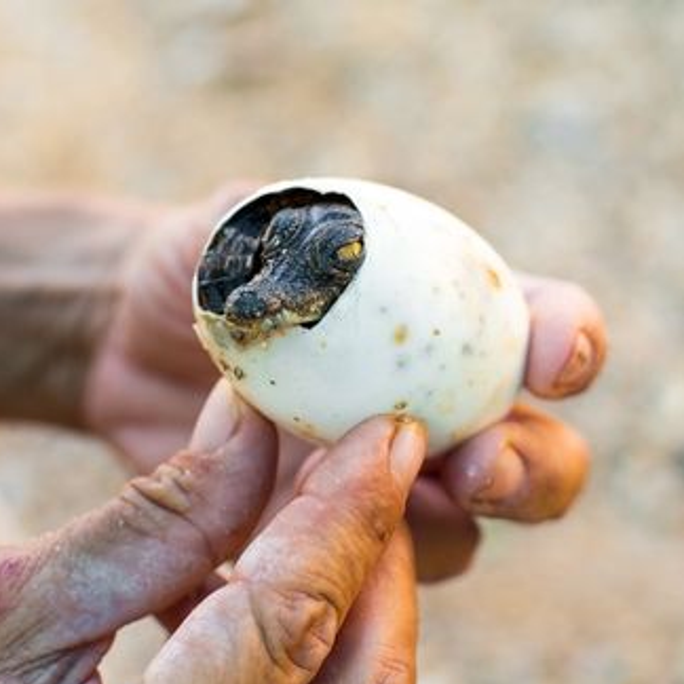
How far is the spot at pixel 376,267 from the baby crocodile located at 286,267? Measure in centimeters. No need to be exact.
approximately 2 cm
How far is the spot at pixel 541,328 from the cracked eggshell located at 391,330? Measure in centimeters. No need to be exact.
approximately 6 cm
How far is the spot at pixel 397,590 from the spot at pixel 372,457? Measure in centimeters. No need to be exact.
approximately 3 cm
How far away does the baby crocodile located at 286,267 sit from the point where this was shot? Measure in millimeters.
approximately 485 mm
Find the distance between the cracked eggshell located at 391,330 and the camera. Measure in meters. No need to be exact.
approximately 0.49 m
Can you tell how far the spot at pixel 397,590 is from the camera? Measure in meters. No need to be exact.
approximately 0.50 m
